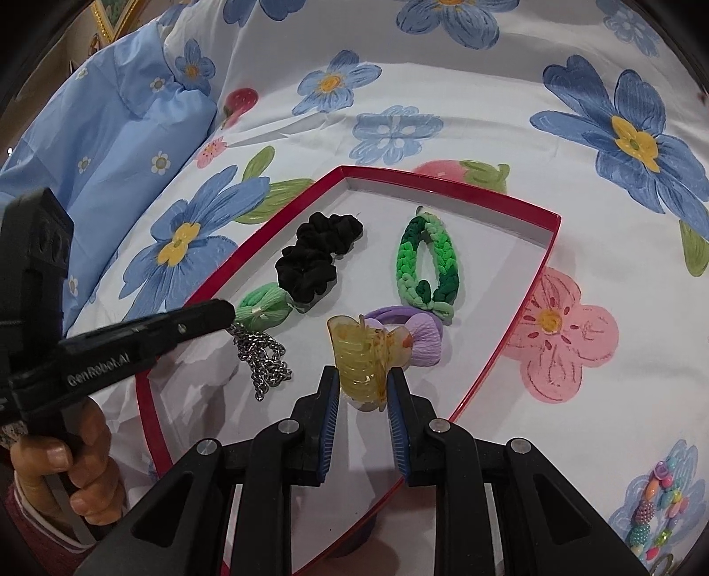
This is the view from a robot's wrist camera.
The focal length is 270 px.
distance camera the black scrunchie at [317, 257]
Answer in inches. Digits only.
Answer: 7.7
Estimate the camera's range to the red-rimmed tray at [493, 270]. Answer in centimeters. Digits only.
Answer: 15.5
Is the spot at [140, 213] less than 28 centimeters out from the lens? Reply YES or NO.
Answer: NO
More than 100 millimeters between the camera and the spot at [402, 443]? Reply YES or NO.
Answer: NO
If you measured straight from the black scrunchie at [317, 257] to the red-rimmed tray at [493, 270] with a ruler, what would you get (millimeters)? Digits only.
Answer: 122
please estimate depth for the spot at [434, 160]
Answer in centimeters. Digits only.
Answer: 22.5
